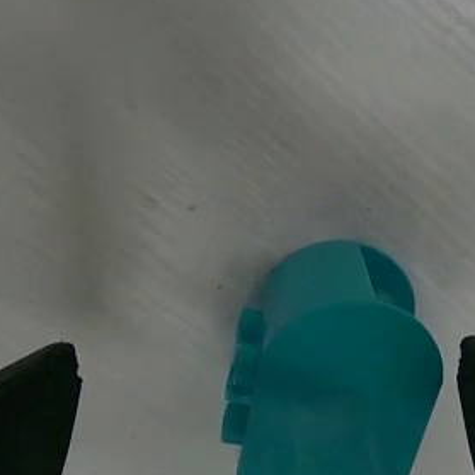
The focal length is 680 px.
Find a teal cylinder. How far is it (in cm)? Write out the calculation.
Pixel: (329, 400)
Opposite edges: (231, 370), (433, 409)
Apparent span = sqrt((433 - 231)**2 + (409 - 370)**2) = 206 px
True span ~ 4.3 cm
Distance = focal length * true span / apparent span = 680 * 4.3 / 206 = 14.2 cm
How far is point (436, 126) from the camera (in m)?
0.147
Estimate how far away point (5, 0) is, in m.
0.133
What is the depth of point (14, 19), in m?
0.135
